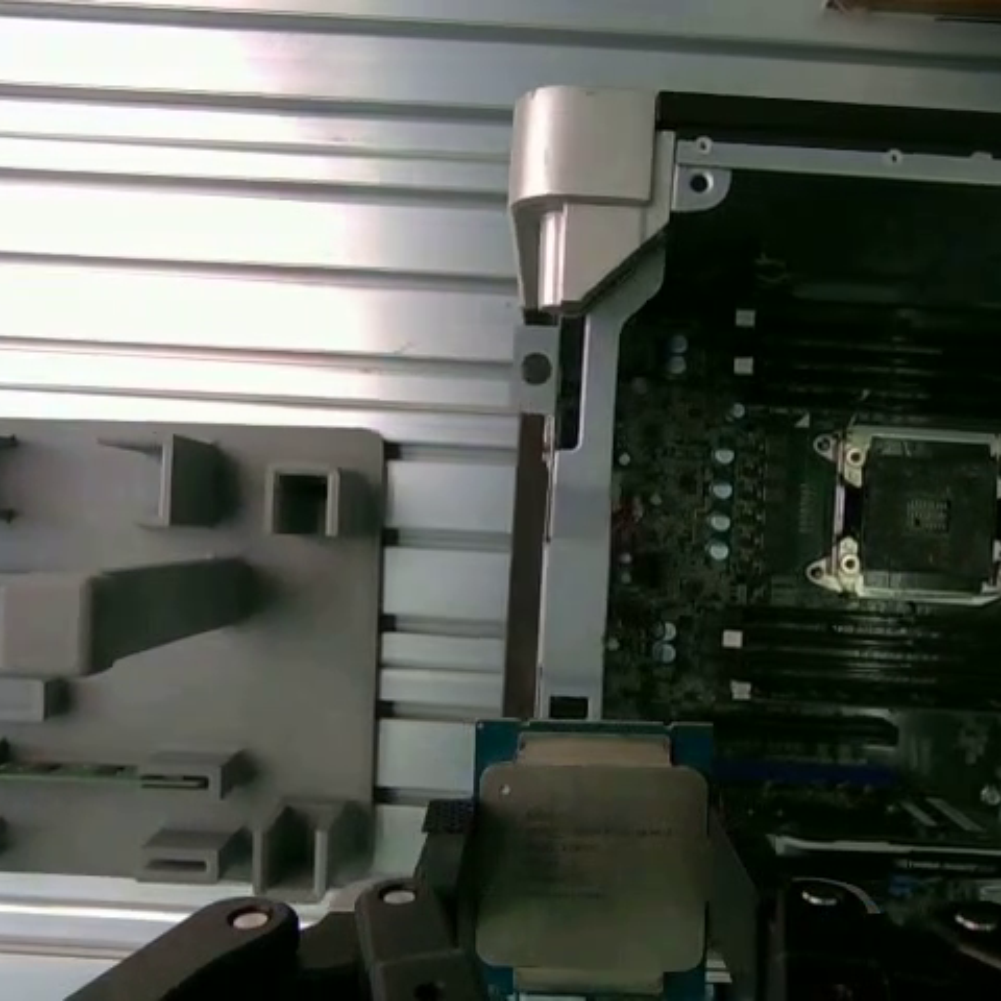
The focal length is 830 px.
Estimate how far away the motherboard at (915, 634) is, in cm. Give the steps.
Physical size ≈ 25.8 cm
Edges: (905, 906), (928, 310)
Size in pixels = √((928 − 905)² + (906 − 310)²) = 596 px
Distance from the camera = focal length × physical size ÷ size in pixels = 830 × 25.8 ÷ 596 = 35.9 cm
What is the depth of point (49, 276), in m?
0.387
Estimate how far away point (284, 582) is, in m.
0.377
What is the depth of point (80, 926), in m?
0.379
